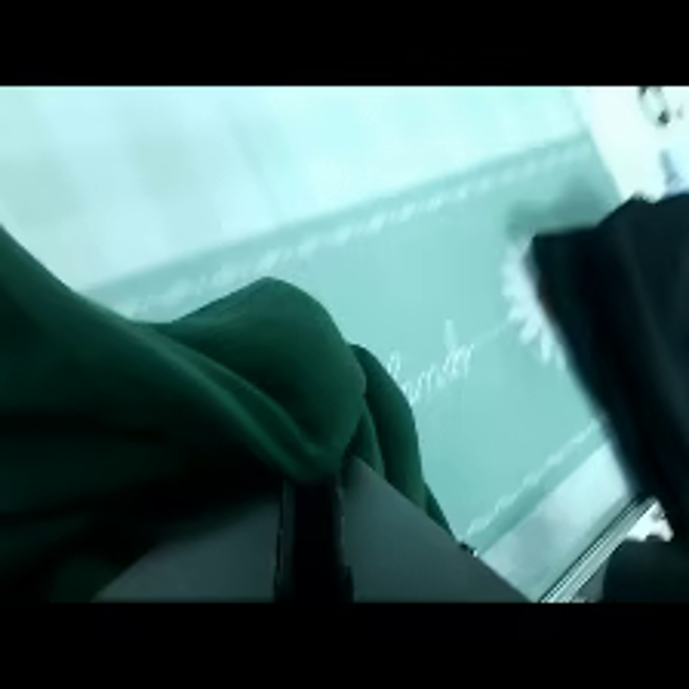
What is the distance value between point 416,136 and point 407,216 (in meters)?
0.075

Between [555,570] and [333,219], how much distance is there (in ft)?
0.996

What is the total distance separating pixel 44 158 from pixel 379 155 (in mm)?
250

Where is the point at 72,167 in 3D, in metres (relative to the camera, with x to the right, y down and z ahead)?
(-0.135, -0.102, 0.399)

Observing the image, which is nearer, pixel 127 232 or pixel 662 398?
pixel 127 232

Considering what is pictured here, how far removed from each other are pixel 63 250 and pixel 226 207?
10.9 cm

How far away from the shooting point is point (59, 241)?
384mm

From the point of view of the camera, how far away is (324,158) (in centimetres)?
51.4

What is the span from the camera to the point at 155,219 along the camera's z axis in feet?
1.381

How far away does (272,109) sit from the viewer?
49.8 centimetres

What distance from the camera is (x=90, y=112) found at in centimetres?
41.6

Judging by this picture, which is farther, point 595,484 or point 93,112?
point 595,484

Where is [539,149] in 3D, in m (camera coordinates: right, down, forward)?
(0.198, -0.188, 0.670)

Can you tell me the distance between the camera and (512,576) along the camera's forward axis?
1.698 feet

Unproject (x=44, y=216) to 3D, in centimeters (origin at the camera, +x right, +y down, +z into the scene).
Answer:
(-14.3, -7.2, 38.2)

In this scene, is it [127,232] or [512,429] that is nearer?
[127,232]

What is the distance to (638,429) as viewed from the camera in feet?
2.110

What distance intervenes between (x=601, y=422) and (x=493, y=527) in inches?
6.76

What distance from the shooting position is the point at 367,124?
0.550 metres

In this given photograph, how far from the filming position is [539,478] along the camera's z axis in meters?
0.561

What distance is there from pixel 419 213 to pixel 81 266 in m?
0.269
